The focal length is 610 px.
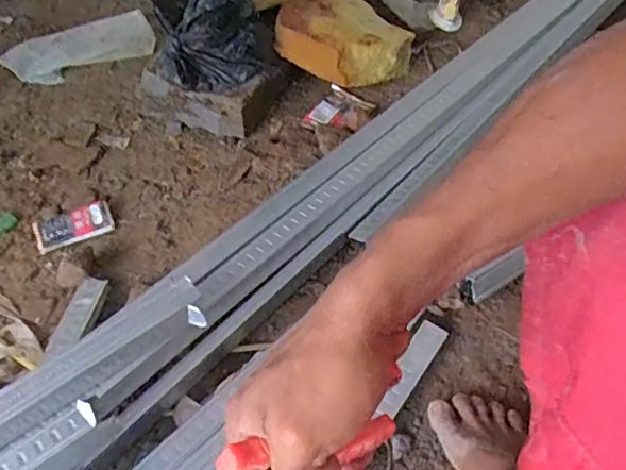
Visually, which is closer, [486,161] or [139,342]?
[486,161]

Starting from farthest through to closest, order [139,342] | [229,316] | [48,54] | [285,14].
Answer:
[48,54] > [285,14] > [229,316] > [139,342]

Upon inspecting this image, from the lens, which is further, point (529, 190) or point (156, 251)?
point (156, 251)

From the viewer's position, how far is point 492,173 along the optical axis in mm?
274

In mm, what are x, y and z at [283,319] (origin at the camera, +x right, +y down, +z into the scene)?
(-38, 109, 795)

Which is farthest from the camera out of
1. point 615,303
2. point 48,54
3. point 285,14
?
point 48,54

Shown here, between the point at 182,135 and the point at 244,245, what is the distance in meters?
0.357

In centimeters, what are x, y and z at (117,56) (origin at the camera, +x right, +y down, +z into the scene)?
(-35.8, -32.6, 114.5)

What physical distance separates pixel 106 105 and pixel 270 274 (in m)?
0.502

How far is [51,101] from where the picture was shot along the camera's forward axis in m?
1.088

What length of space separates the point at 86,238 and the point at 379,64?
0.539 m

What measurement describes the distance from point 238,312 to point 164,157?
1.153ft

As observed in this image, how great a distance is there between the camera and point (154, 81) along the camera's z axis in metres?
1.013

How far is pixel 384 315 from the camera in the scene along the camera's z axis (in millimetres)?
273

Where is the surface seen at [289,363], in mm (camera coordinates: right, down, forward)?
(-10, 57, 273)

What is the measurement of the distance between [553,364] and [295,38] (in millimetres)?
759

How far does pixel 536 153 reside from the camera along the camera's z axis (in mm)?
268

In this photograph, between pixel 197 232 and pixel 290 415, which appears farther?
pixel 197 232

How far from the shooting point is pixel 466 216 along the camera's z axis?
0.274 metres

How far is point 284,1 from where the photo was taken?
3.720 feet

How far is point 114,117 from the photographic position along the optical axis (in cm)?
105.8

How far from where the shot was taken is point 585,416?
1.145 ft

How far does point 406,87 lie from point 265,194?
344 mm
